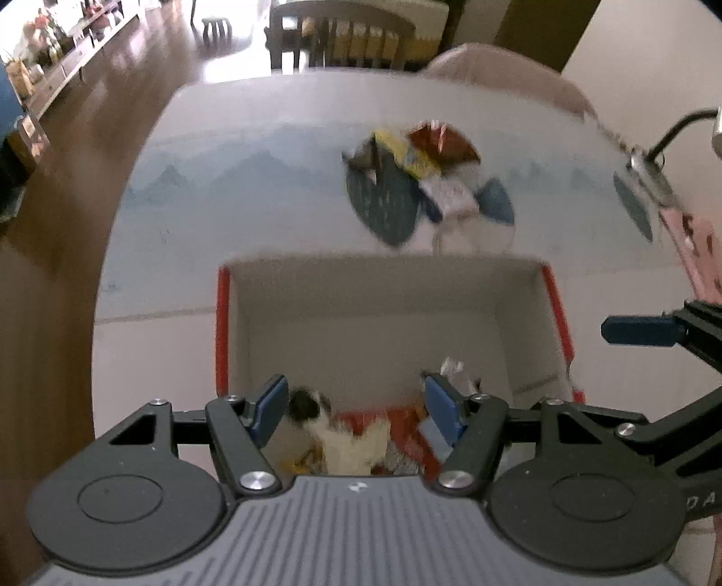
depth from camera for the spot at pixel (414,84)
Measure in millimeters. 542 millimeters, roughly.
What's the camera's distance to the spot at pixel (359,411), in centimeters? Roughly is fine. Close to 30 centimeters.
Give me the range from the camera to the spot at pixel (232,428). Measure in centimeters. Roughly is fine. Looks like 8 centimeters.
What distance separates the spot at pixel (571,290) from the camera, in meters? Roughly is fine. I'd estimate 0.40 meters.
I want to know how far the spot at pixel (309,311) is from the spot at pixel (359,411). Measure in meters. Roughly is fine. Around 0.10 meters.
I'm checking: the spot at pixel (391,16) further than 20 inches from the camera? yes
